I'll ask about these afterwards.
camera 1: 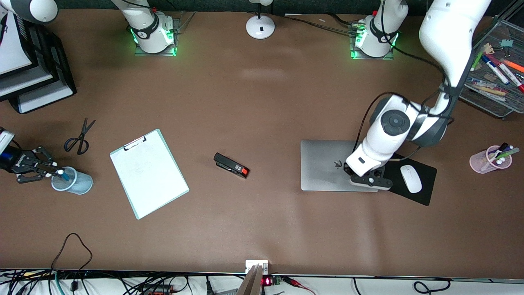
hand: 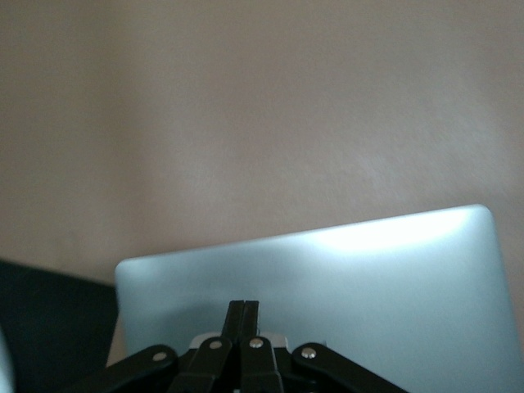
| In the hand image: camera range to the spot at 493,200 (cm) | 25.1 |
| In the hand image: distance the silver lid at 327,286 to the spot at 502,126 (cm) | 19.2 |
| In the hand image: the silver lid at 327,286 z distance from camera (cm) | 25.0 |
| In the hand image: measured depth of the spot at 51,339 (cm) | 26.7 |
